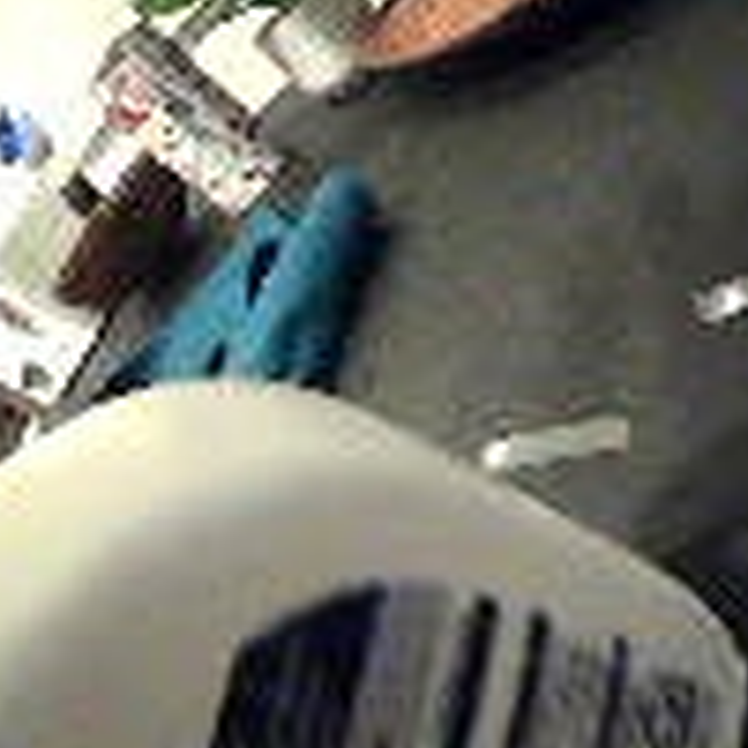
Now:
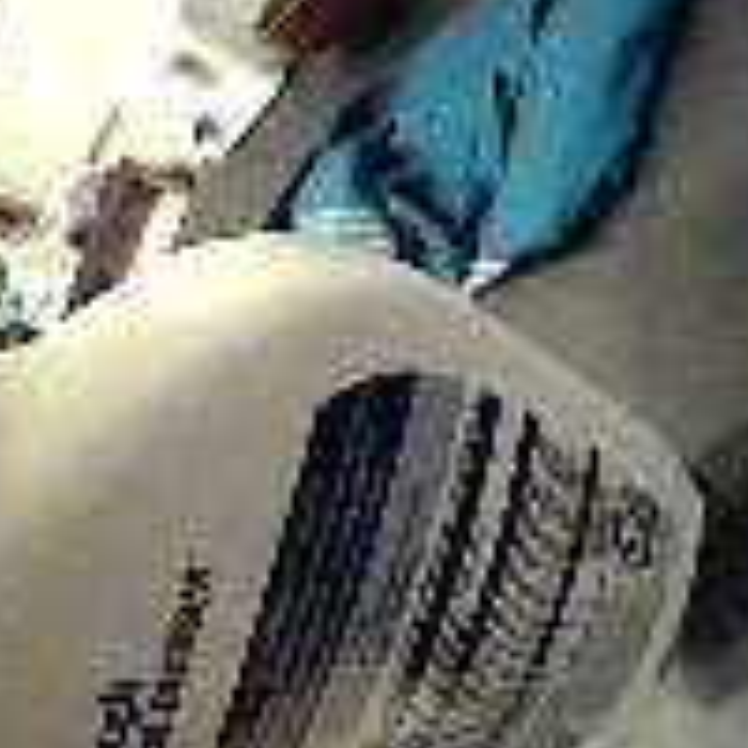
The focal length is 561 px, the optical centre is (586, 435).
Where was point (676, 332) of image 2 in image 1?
hidden
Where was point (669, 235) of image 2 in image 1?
hidden
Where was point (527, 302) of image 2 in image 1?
hidden
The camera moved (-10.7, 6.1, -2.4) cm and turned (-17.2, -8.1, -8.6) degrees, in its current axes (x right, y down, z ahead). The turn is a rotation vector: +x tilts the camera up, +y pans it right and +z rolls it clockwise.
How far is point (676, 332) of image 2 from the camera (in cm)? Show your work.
In image 1: hidden, so can't triangulate
Depth ~ 22.9 cm
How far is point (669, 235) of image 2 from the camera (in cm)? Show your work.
In image 1: hidden, so can't triangulate
Depth ~ 24.1 cm
